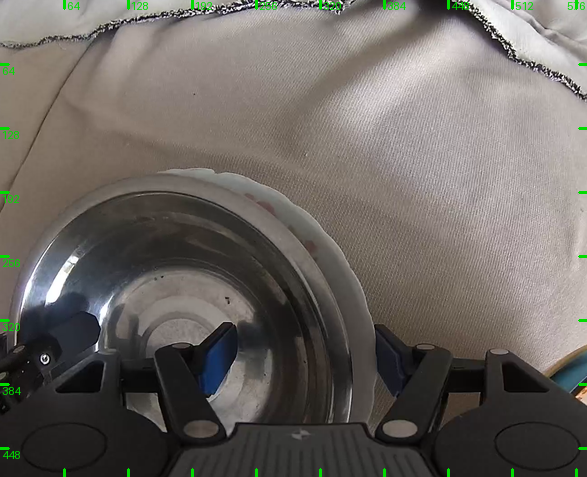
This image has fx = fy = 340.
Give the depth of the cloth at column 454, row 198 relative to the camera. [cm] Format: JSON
{"result_cm": 18.8}
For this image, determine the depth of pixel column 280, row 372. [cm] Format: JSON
{"result_cm": 13.3}
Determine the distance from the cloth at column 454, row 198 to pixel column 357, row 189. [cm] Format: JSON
{"result_cm": 6.1}
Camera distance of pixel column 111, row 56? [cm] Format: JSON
{"result_cm": 23.5}
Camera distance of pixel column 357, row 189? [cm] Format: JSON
{"result_cm": 19.1}
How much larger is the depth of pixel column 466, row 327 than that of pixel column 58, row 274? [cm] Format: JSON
{"result_cm": 4.4}
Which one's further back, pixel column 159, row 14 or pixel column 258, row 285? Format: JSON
{"result": "pixel column 159, row 14"}
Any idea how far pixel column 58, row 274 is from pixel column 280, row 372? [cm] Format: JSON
{"result_cm": 11.0}
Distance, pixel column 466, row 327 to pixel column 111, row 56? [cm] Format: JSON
{"result_cm": 34.2}
